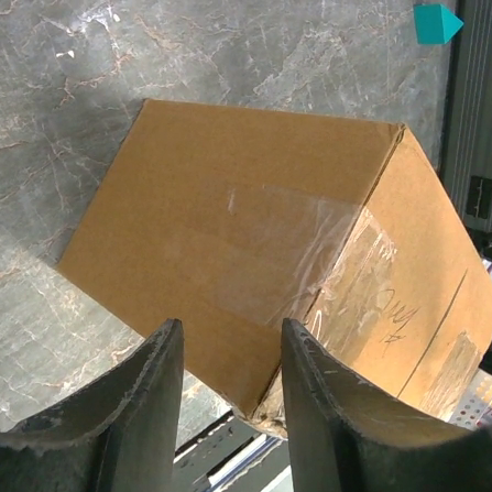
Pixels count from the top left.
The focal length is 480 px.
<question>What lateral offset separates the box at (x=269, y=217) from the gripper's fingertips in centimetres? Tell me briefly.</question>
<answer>Looks like 1.5 centimeters right.</answer>
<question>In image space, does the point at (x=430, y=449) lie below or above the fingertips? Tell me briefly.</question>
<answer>The point at (x=430, y=449) appears below the fingertips in the frame.</answer>
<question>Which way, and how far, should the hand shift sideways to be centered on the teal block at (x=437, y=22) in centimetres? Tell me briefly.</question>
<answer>Around 17.7 centimeters right.</answer>
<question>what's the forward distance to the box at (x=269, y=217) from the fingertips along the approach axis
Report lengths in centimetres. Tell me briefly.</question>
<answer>About 4.9 centimeters.</answer>
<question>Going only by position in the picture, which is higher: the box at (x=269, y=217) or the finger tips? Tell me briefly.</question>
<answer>In the picture, the box at (x=269, y=217) appears higher than the finger tips.</answer>
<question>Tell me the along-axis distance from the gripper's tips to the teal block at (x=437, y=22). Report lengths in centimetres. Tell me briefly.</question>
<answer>Around 33.7 centimeters to go.</answer>
